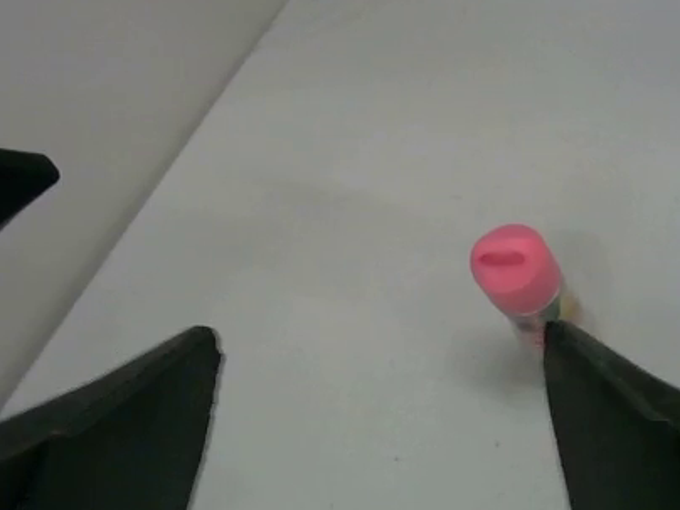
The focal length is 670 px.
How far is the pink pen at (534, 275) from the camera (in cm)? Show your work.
True span ≈ 3.8 cm
Opposite edges: (496, 305), (555, 260)
Apparent span = √((555 − 496)² + (305 − 260)²) = 74 px
Distance from the camera = focal length × true span / apparent span = 670 × 3.8 / 74 = 34.4 cm
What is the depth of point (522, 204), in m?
0.52
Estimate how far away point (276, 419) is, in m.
0.52
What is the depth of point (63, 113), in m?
0.69
